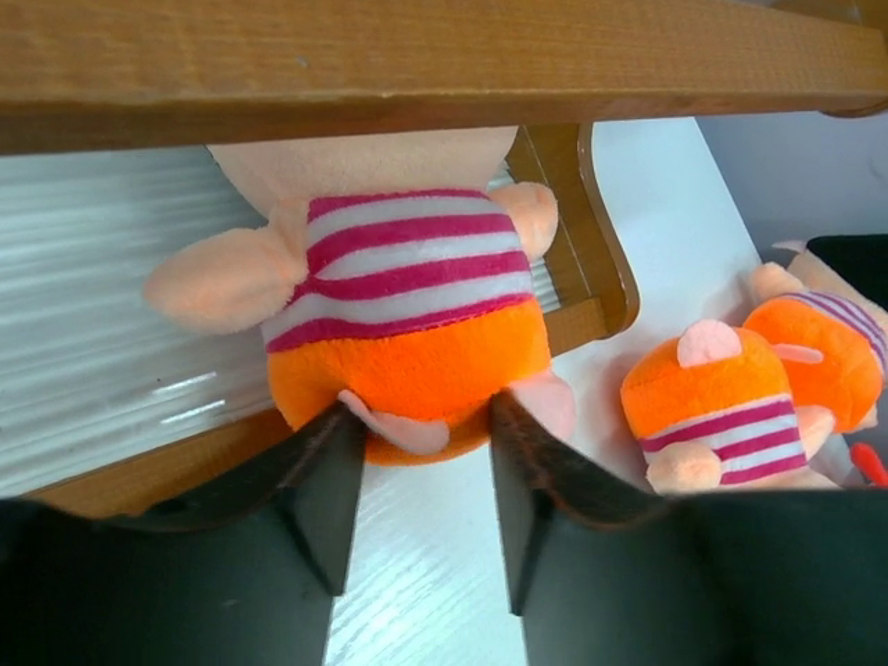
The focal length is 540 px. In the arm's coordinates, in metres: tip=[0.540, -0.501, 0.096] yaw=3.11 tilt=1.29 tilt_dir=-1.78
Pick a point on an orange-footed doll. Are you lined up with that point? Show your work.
Orange-footed doll: pixel (383, 280)
Going straight down, the gripper lands at: (426, 399)
Offset right in the picture ≈ -0.028 m
Offset up in the picture ≈ 0.015 m
Picture right, in the arm's axes = (cos(yaw), sin(yaw)) = (cos(3.11), sin(3.11)) = (-1.000, 0.032)
Picture up, in the arm's axes = (-sin(yaw), cos(yaw)) = (-0.032, -1.000)
Move = offset right × picture right + offset up × picture up = -0.028 × (-1.000, 0.032) + 0.015 × (-0.032, -1.000) = (0.028, -0.016) m
Target = tip + move = (0.540, -0.501) + (0.028, -0.016) = (0.568, -0.517) m
Distance to move = √(0.028² + (-0.016)²) = 0.032 m
Lined up (within 0.02 m)? 0.032 ≥ 0.02, so no
